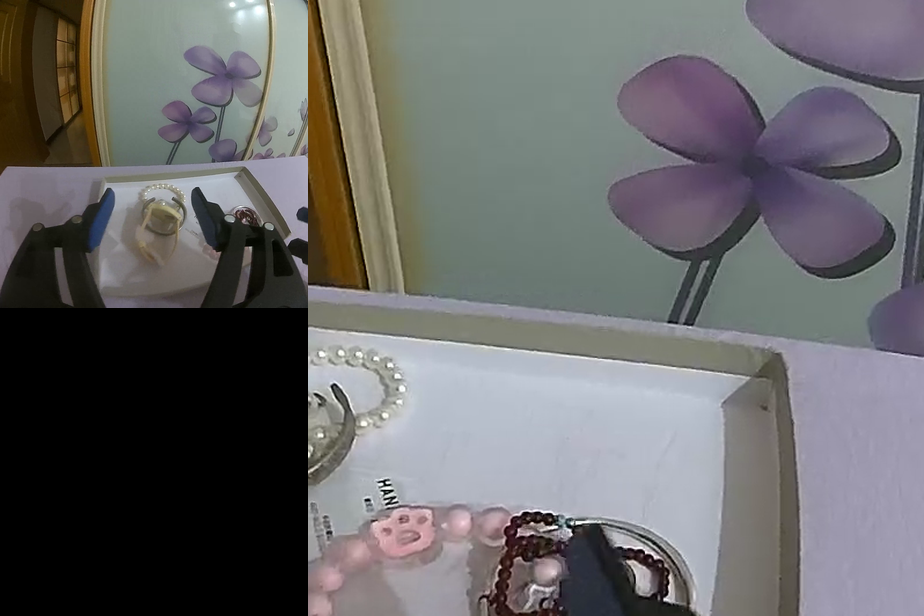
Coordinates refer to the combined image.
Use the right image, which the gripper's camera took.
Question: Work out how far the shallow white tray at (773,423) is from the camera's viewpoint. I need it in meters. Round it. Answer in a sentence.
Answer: From where the picture was taken, the shallow white tray at (773,423) is about 0.28 m away.

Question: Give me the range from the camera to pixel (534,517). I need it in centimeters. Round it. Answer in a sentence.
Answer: The range from the camera to pixel (534,517) is 23 cm.

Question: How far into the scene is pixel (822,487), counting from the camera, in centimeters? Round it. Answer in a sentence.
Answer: The camera is separated from pixel (822,487) by 27 cm.

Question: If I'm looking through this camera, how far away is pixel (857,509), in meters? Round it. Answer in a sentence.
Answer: Pixel (857,509) has a depth from the camera of 0.26 m.

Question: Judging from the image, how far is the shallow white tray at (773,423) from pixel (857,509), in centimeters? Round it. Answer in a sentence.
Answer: The distance separating the shallow white tray at (773,423) and pixel (857,509) is roughly 5 cm.

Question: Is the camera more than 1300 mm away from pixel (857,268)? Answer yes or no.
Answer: no

